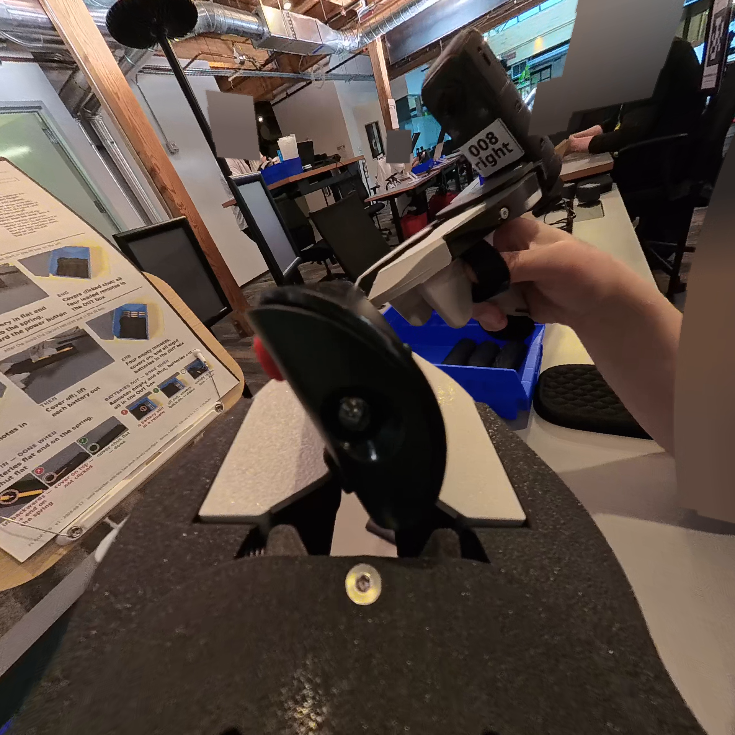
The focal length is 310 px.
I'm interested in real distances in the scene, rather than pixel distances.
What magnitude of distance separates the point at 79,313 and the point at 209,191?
18.128ft

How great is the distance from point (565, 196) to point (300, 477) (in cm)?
175.5

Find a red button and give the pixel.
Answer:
[265,358]

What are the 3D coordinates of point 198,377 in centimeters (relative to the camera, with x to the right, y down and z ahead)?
(-24.7, 1.5, 45.1)

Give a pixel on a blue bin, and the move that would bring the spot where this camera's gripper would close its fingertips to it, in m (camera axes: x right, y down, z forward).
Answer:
(493,381), offset (0.044, 0.013, -0.039)

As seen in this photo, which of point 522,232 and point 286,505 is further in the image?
point 522,232

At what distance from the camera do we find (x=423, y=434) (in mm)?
64

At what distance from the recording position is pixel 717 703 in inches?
8.14

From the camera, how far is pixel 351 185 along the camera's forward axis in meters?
3.527

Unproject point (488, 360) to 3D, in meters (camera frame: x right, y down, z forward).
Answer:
(0.219, -0.012, 0.557)

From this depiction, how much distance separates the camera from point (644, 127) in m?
1.390

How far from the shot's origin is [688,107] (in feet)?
4.272

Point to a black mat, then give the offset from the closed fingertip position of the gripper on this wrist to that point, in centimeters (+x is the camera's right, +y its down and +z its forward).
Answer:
[584, 401], offset (29.7, 5.5, 27.6)

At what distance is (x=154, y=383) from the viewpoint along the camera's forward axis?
413 mm

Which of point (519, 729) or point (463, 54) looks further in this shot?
point (463, 54)

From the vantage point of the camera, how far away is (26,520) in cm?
30.7

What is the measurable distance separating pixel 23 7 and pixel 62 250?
126.67 inches

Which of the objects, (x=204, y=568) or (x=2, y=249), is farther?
(x=2, y=249)

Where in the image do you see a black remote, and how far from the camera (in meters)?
[358,397], 0.064 meters

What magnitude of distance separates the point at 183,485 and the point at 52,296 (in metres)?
0.457

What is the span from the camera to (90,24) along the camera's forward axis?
2.073 meters
